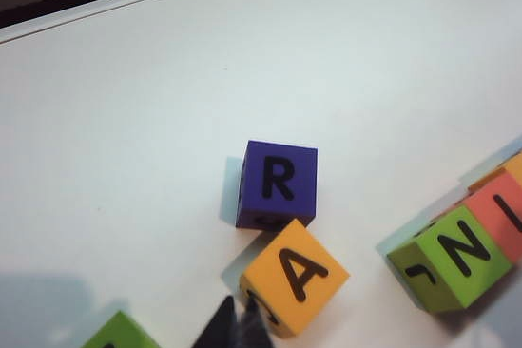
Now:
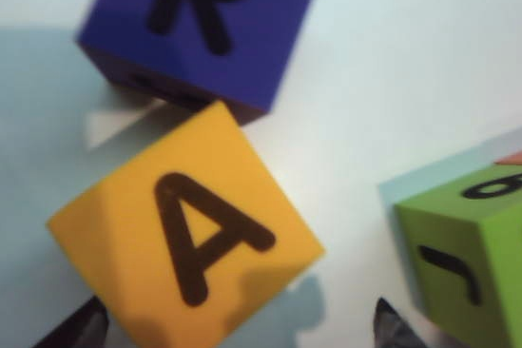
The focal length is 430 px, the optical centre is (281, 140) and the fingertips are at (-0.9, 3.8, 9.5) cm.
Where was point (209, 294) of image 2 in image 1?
[306, 297]
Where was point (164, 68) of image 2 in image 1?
[272, 209]
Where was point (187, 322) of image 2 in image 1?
[300, 310]
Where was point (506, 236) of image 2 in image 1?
[429, 244]
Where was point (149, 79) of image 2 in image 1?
[263, 217]
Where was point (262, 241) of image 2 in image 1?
[323, 272]
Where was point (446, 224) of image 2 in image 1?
[407, 250]
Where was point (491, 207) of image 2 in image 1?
[421, 235]
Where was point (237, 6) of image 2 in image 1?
[291, 181]
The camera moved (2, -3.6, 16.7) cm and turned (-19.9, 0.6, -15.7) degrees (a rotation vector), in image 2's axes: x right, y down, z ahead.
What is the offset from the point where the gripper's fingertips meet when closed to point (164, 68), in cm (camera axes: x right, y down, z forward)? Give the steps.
Same point in image 1: (272, 209)
Lens distortion: small
With the camera's turn undone = (272, 209) rotated by (19.9, -0.6, 15.7) degrees = (270, 54)
Shift in x = 270 − 164 = 106 px
Pixels from centre = 270 − 281 = -11 px
Depth = (focal length × move right − pixels from centre × move ahead) / shift = (430 × 2 − (-11) × 16.7) / 106 = (860 − (-183.7)) / 106 = 1043.7 / 106 = 9.8 cm
Right of the camera = (x − centre x) × depth / focal length = (164 − 281) × 9.8 / 430 = -2.7 cm
Down from the camera = (y − centre y) × depth / focal length = (68 − 140) × 9.8 / 430 = -1.6 cm
Offset = (right, down, depth) − fingertips = (-2.7, -1.6, 9.8) − (-0.9, 3.8, 9.5) = (-1.8, -5.4, 0.3) cm
Is that point where the fingertips would close? no
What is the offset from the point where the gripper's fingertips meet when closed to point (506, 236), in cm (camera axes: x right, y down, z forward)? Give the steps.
Same point in image 1: (429, 244)
Lens distortion: small
With the camera's turn undone = (429, 244) rotated by (19.9, -0.6, 15.7) degrees = (406, 128)
Shift in y = 128 − 236 = -108 px
Pixels from centre = 128 − 140 = -12 px
Depth = (focal length × move down − pixels from centre × move ahead) / shift = (430 × (-3.6) − (-12) × 16.7) / (-108) = (-1548 − (-200.4)) / (-108) = -1347.6 / (-108) = 12.5 cm
Right of the camera = (x − centre x) × depth / focal length = (506 − 281) × 12.5 / 430 = 6.5 cm
Down from the camera = (y − centre y) × depth / focal length = (236 − 140) × 12.5 / 430 = 2.8 cm
Offset = (right, down, depth) − fingertips = (6.5, 2.8, 12.5) − (-0.9, 3.8, 9.5) = (7.4, -1.0, 3.0) cm
Is that point where the fingertips would close? no
